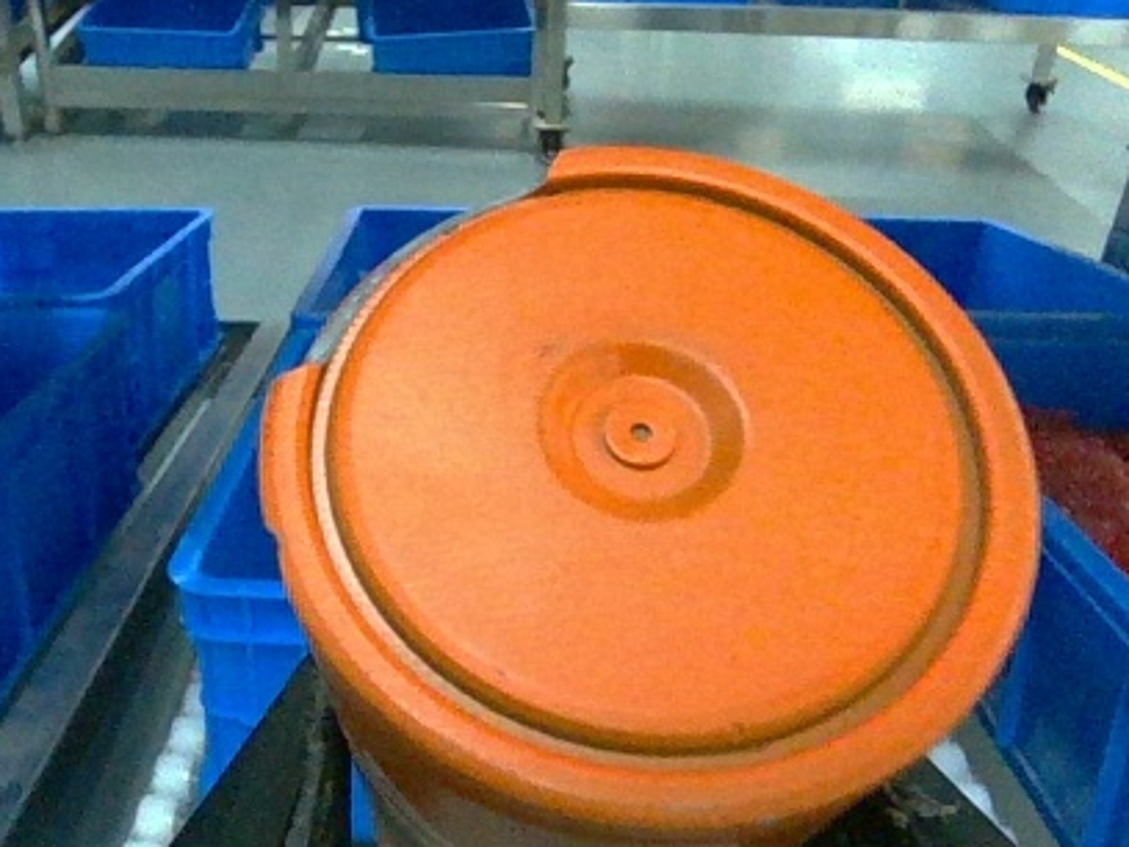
Question: What's the minimum gripper opening that fits around the orange cap (centimetres)? Digits only.
Answer: 4.1

